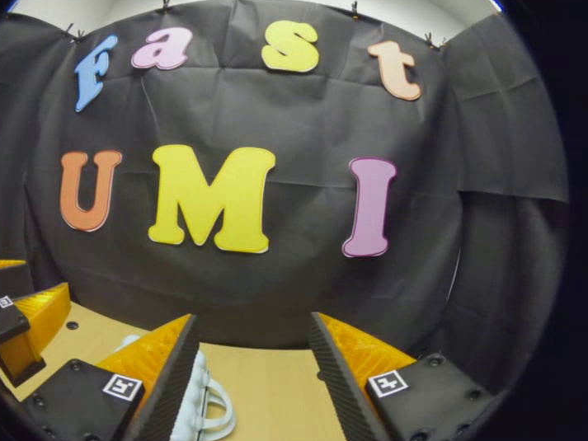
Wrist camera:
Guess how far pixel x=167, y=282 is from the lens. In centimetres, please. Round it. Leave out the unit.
72
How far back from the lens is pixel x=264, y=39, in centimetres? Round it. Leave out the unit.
69
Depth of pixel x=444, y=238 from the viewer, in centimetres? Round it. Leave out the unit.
84
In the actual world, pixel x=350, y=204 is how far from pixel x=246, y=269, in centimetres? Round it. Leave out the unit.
37
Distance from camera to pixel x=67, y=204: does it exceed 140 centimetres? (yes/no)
No.
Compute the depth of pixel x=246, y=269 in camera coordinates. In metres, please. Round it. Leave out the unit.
0.73
